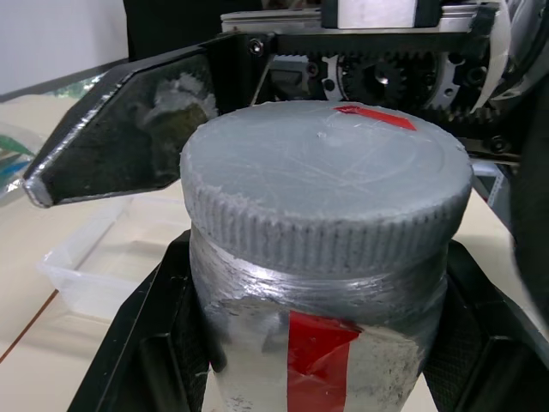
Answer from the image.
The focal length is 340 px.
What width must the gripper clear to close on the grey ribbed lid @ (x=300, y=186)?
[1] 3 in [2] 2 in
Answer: 2
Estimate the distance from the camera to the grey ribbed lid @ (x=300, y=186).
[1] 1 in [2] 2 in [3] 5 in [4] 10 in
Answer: 2
